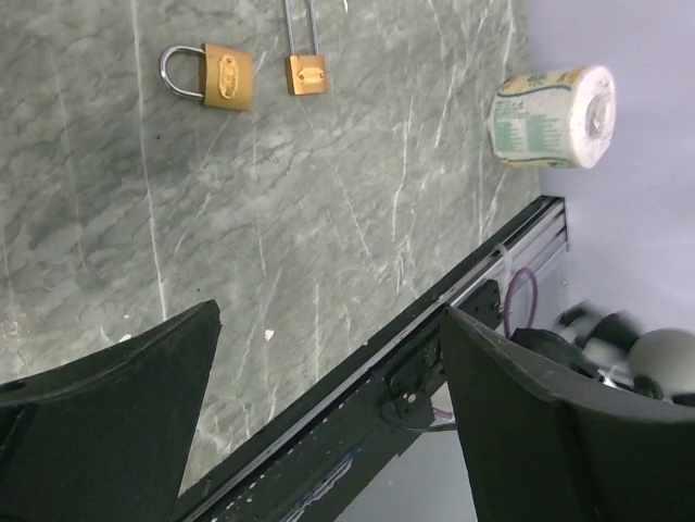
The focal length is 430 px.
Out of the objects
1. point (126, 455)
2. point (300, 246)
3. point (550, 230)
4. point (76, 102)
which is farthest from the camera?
point (550, 230)

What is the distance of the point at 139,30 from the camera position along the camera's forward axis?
0.244 metres

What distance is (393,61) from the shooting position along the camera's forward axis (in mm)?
367

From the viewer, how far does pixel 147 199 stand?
265 millimetres

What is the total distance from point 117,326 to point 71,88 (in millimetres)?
141

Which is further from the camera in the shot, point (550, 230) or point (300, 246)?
point (550, 230)

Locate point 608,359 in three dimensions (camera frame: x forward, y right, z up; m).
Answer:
(0.443, 0.276, -0.101)

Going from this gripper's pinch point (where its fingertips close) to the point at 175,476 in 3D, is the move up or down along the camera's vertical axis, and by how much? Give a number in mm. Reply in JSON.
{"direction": "down", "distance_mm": 40}

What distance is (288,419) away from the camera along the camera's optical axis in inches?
15.09

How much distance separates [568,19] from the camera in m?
0.485

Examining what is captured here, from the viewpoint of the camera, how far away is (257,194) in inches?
12.29

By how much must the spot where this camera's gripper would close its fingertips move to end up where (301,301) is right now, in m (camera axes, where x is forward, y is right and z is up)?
(0.207, -0.032, -0.014)

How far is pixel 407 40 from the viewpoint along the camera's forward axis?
37.4 cm

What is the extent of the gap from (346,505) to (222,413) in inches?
7.85

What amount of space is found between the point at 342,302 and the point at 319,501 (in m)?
0.200

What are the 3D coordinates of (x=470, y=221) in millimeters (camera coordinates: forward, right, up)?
(486, 142, 48)

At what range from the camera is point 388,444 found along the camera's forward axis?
463 mm

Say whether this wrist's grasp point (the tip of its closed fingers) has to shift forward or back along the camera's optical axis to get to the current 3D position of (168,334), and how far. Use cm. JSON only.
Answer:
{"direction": "back", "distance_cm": 3.9}

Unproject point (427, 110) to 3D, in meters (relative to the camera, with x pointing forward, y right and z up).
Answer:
(0.406, 0.078, 0.147)

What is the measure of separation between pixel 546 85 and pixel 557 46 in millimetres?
124

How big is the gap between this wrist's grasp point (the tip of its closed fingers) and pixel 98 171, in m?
0.183

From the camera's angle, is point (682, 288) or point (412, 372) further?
point (682, 288)

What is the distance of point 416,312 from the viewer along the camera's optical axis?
0.461m

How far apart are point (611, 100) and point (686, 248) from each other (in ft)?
0.750

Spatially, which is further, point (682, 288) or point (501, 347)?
point (682, 288)

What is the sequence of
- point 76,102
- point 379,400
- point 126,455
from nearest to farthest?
1. point 126,455
2. point 76,102
3. point 379,400

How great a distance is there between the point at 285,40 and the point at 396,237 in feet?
0.650
